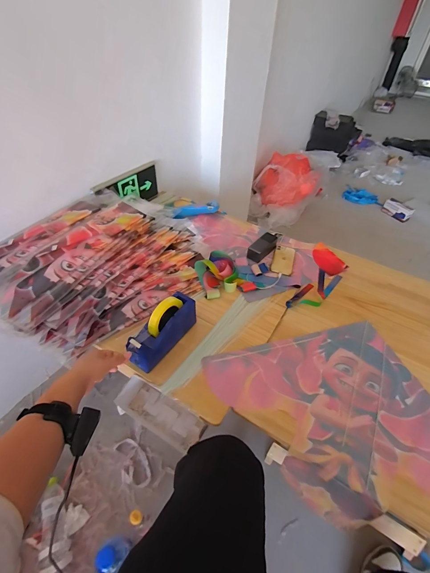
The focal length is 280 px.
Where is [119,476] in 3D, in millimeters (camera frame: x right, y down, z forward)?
(-327, 656, 964)

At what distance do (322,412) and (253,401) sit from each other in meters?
0.163

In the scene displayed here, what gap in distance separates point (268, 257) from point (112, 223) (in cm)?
54.6

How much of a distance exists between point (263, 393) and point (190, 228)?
652 mm

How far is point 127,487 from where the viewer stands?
3.093 ft

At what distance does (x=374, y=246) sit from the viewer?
6.737 feet

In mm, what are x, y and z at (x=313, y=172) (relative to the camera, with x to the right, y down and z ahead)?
(730, -849, 2082)

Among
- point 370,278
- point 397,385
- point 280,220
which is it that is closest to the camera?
point 397,385

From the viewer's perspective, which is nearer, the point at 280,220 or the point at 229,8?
the point at 229,8

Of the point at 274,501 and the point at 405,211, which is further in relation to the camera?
the point at 405,211

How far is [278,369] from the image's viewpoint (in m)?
0.725

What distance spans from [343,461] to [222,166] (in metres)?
1.386

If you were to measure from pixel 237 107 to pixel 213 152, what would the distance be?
0.753 ft

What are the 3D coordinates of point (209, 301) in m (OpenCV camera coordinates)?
(-0.017, 0.047, 0.876)

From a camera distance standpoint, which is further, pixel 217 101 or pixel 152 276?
pixel 217 101

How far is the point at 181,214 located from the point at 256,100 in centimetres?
78.6

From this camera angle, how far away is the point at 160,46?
1.029 m

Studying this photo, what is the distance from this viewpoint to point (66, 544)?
0.811 m

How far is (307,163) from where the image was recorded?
2.032 m

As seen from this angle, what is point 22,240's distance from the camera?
82.9cm

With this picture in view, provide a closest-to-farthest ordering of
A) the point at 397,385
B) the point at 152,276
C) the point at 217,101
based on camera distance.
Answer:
the point at 397,385
the point at 152,276
the point at 217,101

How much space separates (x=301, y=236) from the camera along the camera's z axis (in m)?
2.084

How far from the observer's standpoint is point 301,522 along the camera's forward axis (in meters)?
0.908
